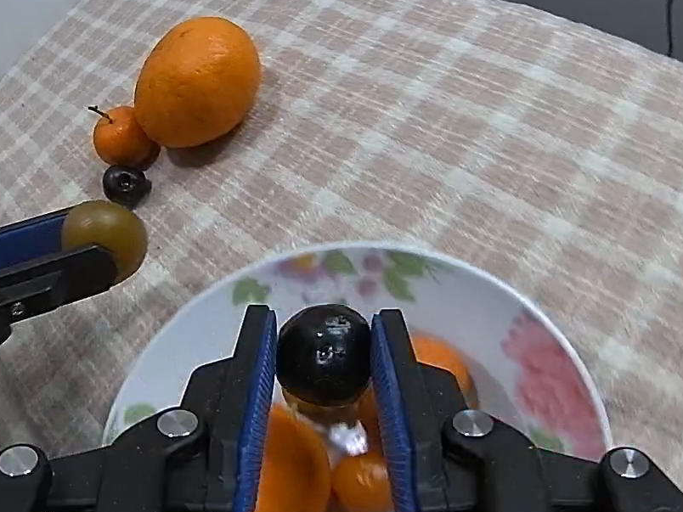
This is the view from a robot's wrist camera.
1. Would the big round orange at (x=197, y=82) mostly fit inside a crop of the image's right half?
no
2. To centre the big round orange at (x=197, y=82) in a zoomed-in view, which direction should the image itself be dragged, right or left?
right
